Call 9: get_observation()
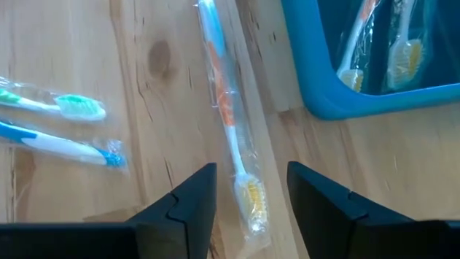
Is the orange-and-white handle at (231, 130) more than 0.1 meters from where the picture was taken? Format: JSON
{"answer": true}

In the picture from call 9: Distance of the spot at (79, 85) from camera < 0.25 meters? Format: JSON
{"answer": true}

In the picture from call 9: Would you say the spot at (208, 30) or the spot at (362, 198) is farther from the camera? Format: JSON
{"answer": "spot at (208, 30)"}

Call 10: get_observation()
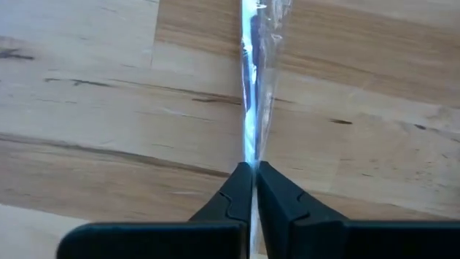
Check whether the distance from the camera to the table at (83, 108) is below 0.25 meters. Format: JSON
{"answer": true}

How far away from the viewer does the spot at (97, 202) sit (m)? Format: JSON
{"answer_m": 0.120}

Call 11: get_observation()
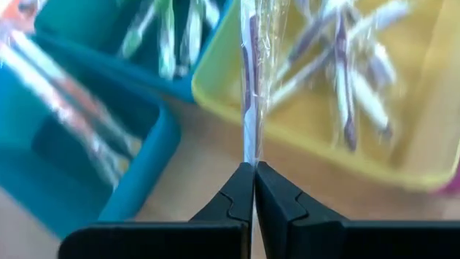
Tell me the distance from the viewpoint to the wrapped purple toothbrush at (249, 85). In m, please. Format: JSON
{"answer_m": 0.103}

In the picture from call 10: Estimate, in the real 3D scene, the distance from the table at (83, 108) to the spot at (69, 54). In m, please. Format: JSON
{"answer_m": 0.025}

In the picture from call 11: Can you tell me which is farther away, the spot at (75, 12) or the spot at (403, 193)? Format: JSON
{"answer": "spot at (75, 12)"}

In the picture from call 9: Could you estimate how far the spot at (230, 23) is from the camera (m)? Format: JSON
{"answer_m": 0.176}

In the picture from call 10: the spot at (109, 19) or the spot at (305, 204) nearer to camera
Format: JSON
{"answer": "spot at (305, 204)"}

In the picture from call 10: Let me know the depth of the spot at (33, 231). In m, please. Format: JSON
{"answer_m": 0.128}

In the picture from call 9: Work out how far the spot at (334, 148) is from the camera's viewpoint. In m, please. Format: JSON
{"answer_m": 0.151}

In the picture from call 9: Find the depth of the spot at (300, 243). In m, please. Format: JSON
{"answer_m": 0.138}

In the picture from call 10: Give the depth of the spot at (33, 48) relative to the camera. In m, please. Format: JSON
{"answer_m": 0.107}

